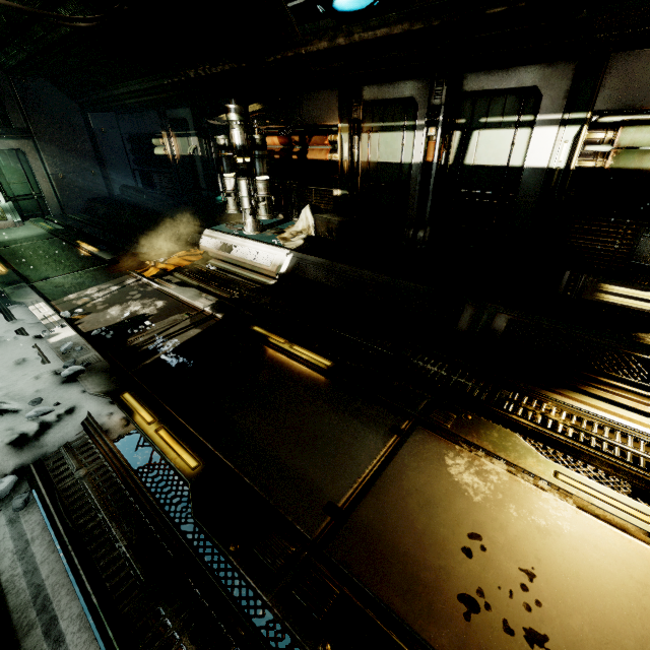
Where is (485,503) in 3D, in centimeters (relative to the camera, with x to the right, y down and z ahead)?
(117, 129, 236)

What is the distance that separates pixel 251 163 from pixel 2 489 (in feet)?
19.0

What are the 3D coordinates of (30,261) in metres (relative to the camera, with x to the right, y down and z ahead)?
(-6.63, -1.43, 7.32)

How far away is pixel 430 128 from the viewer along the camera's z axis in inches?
206

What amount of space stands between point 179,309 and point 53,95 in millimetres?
11222

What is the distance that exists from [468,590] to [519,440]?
132 cm

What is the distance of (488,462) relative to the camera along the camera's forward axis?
2.65 meters

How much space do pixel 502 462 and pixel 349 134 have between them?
6217 millimetres

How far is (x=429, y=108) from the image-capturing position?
5145mm

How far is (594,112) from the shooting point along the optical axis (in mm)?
4125

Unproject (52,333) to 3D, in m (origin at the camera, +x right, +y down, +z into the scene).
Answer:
(-3.76, 0.12, 4.48)

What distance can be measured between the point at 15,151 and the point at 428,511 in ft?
49.2

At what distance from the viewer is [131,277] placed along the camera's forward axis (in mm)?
6336

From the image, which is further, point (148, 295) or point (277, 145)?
point (277, 145)

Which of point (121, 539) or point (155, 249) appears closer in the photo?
point (121, 539)

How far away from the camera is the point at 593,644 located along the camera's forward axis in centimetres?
170

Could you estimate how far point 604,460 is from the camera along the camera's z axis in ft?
8.54

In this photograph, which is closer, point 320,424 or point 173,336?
point 320,424

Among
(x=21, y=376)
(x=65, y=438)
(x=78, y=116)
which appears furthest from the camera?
(x=78, y=116)

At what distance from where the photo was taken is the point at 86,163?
11820 mm

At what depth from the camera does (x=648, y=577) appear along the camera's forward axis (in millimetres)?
1951

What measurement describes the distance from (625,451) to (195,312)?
522 cm

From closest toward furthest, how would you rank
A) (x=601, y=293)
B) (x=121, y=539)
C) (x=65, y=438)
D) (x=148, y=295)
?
(x=121, y=539), (x=65, y=438), (x=601, y=293), (x=148, y=295)
